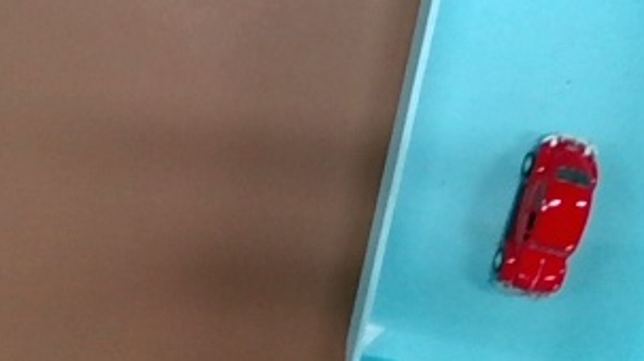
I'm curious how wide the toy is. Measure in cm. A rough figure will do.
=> 5 centimetres
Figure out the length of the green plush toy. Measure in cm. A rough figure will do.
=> green plush toy not visible
